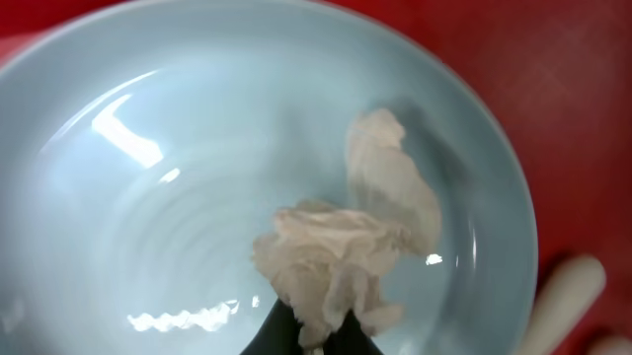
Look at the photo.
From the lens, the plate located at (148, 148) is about 9.7 cm away.
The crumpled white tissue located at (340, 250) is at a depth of 11.7 cm.
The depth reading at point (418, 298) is 12.2 cm.
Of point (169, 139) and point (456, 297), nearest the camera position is point (169, 139).
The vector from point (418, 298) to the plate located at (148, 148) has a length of 10.8 cm.
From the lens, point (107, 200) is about 10.1 cm away.
